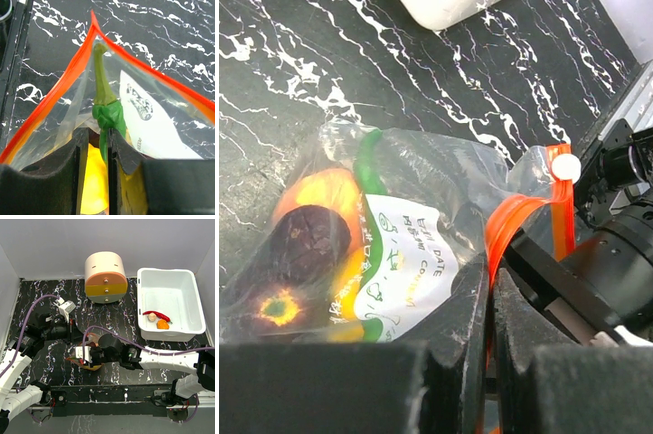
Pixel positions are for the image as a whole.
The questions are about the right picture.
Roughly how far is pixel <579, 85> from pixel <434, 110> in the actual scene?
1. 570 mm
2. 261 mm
2. 261 mm
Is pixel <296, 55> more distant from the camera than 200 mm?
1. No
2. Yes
2. Yes
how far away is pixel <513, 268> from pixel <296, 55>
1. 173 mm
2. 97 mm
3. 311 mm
3. 311 mm
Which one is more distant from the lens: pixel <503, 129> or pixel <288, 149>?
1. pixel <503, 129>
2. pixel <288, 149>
1. pixel <503, 129>
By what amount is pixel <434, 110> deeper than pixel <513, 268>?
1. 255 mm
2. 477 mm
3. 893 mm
1. 255 mm
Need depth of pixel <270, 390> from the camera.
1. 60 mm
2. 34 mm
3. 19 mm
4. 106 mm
2. 34 mm
